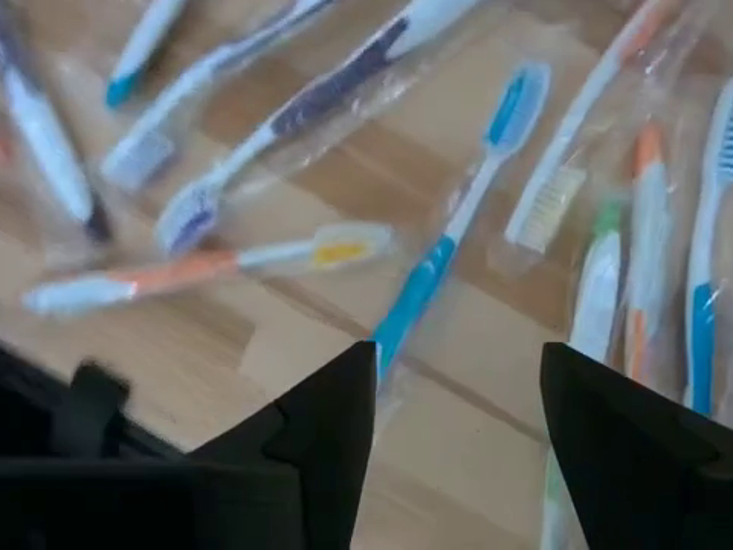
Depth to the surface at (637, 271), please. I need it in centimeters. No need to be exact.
About 16 cm.
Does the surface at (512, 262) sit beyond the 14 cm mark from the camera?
Yes.
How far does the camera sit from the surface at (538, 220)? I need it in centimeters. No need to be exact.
About 17 cm.
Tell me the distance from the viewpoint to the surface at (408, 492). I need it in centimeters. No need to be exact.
About 21 cm.
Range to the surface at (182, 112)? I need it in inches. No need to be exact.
About 8 in.
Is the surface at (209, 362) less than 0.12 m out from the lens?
No.
